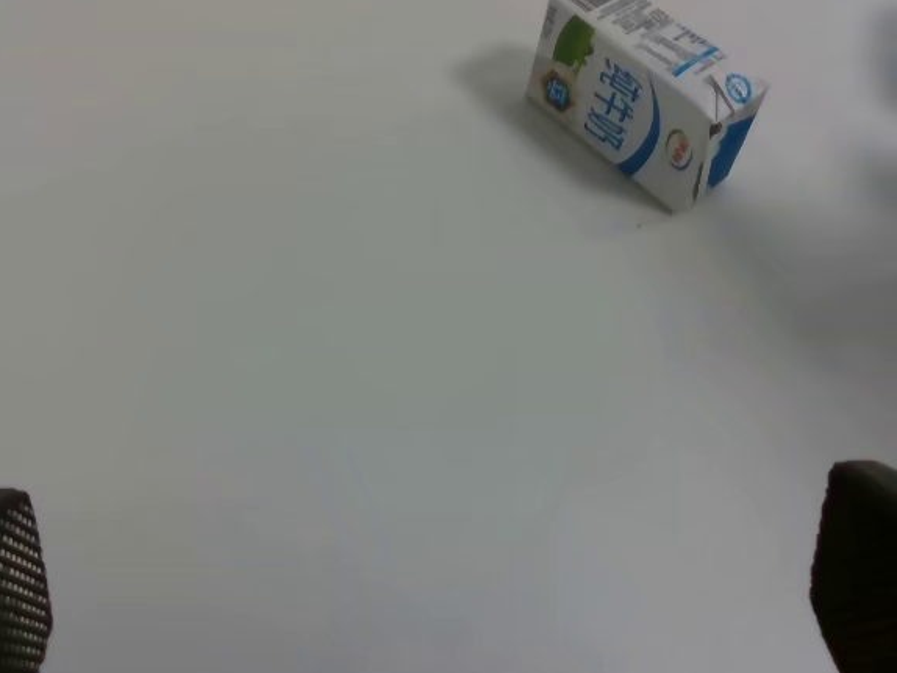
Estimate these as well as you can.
will need to grip the carton @ 643,91, how wide is it
Round it.
=> To grasp the carton @ 643,91, the gripper must open about 3 inches.
How long is it, the carton @ 643,91? Round it.
=> Along its longest axis, the carton @ 643,91 measures 4 inches.
